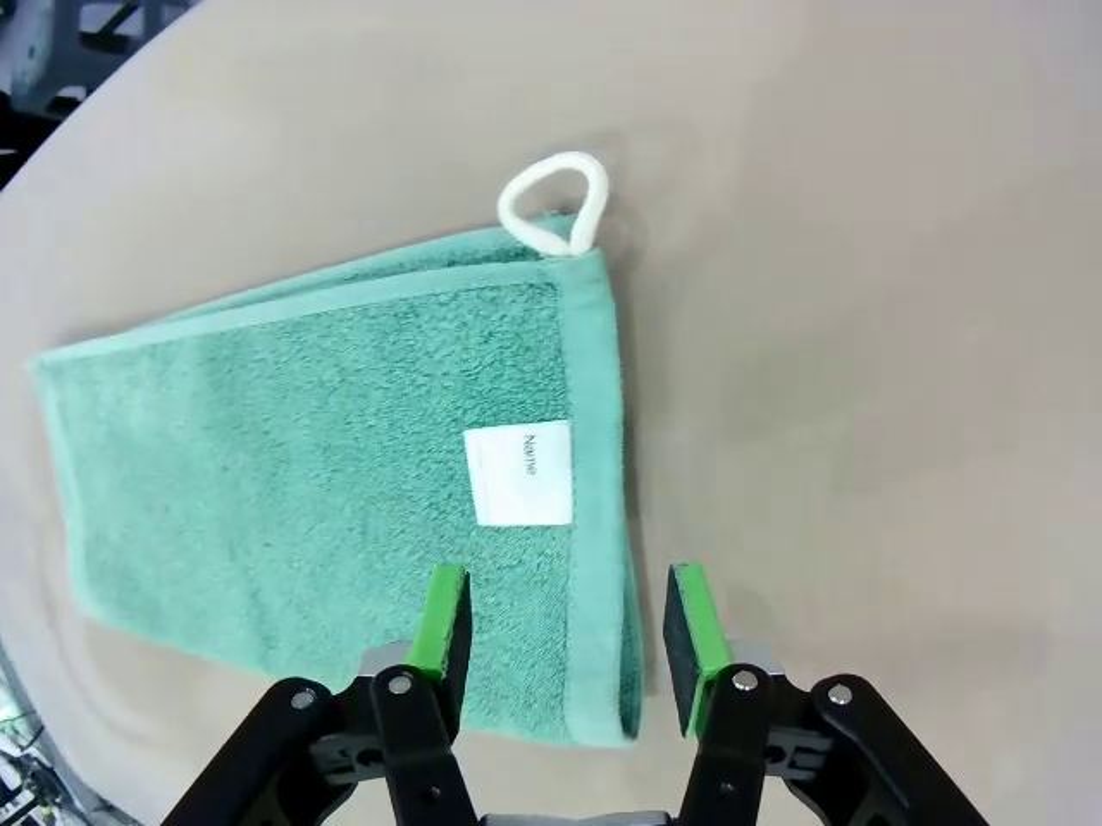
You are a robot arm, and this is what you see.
1. On the image's horizontal axis, does the sea-green towel @ (262,455) fall left or right of the white label?
Left
2. Assess: is the white label too wide for a finger spread of 17 millimetres? (Y/N)
Y
